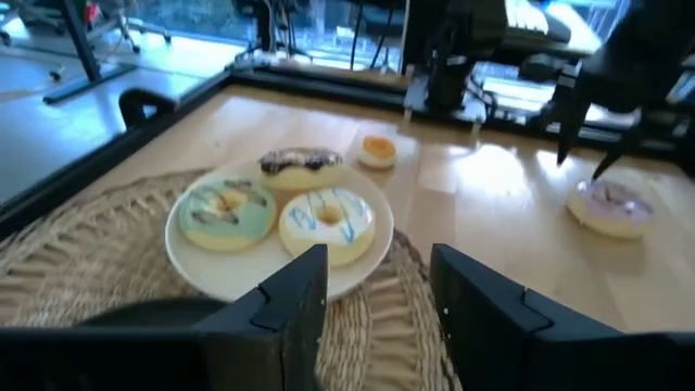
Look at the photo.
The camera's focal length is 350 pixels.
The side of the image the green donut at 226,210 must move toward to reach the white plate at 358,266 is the right.
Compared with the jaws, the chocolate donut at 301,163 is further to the left in the image.
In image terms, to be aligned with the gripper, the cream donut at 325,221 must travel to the right.
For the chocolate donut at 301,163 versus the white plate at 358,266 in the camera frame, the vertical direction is up.
